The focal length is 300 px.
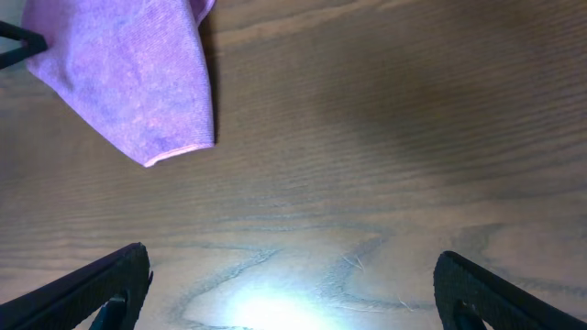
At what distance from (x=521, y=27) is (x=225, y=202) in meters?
0.264

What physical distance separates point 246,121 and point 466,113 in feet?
0.570

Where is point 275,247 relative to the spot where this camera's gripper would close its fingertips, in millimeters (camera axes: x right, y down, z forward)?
(-12, 33, 144)

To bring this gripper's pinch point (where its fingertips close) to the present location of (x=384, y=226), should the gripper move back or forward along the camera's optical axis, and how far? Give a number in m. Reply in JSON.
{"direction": "forward", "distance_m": 0.125}

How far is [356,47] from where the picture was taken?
245 mm

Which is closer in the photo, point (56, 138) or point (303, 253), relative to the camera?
point (303, 253)

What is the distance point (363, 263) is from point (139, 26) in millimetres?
285

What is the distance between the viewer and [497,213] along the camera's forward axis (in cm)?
20.2

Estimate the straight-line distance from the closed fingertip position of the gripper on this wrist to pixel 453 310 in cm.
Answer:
4.9

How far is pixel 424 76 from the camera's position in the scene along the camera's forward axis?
22.8cm

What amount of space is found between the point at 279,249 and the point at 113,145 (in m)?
0.199

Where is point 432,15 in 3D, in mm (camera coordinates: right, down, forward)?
(112, -117, 233)

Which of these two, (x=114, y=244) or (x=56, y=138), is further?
(x=56, y=138)

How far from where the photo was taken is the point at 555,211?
0.637 feet

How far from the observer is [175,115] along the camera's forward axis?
0.868ft

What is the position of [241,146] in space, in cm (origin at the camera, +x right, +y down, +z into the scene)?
(-4.3, -1.5, 26.0)

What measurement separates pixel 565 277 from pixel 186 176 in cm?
28.8

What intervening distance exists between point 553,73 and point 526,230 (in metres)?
0.111

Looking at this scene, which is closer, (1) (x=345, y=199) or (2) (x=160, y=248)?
(1) (x=345, y=199)

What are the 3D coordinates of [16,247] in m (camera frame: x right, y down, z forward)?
(-0.290, 0.088, 0.311)

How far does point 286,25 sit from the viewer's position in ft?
0.869

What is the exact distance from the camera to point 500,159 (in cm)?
20.7

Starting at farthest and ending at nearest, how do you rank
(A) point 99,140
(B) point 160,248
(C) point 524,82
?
(A) point 99,140, (B) point 160,248, (C) point 524,82

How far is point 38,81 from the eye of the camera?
1.108 ft

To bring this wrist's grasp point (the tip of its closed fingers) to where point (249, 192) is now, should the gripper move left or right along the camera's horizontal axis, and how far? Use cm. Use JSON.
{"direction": "left", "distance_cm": 3.5}

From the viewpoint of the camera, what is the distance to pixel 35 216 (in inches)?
12.22

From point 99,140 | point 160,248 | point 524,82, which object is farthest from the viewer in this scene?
point 99,140
